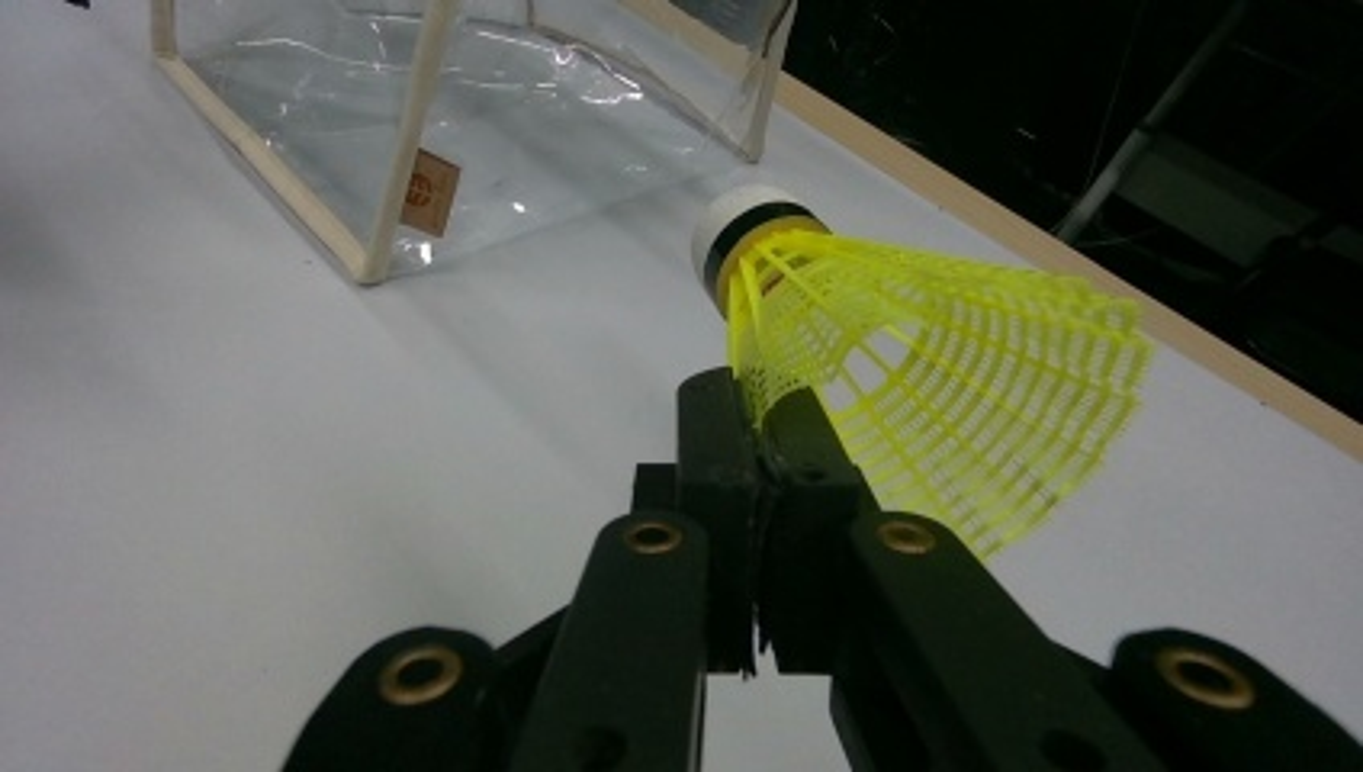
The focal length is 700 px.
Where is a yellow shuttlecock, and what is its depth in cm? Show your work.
Position in the image: (969, 361)
Endpoints: (731, 328), (1107, 439)
Size in the image = sqrt((1107 - 731)^2 + (439 - 328)^2) = 392 px
Actual size: about 5.9 cm
Distance from the camera = focal length * actual size / size in the image = 700 * 5.9 / 392 = 10.5 cm
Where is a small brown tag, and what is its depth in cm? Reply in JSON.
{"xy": [432, 184], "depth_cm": 27.1}
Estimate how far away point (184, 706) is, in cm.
17.3
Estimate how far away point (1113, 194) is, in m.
1.433
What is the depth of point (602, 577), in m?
0.065
